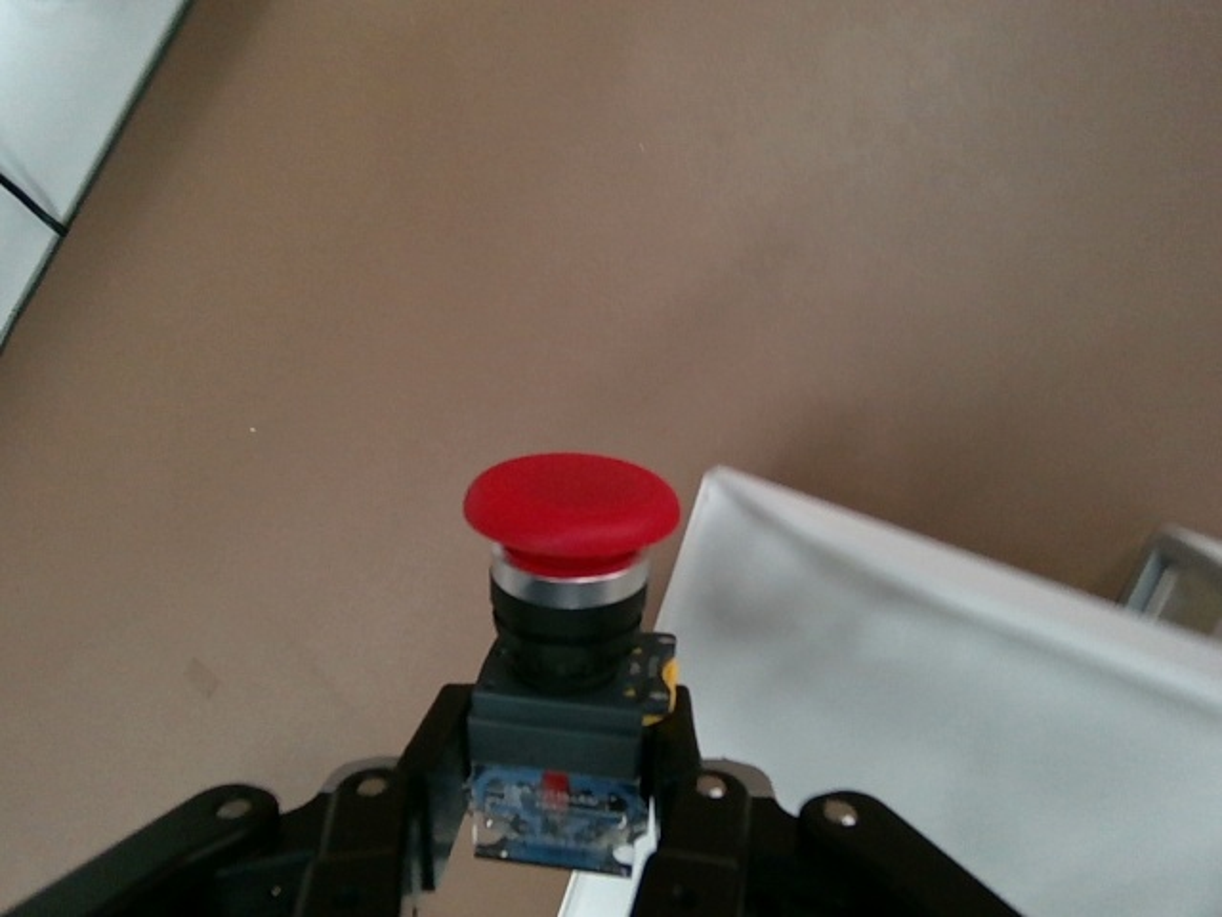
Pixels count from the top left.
Q1. Hey, how wide's the red cap?
A. 7.2 centimetres
B. 3.9 centimetres
A1. B

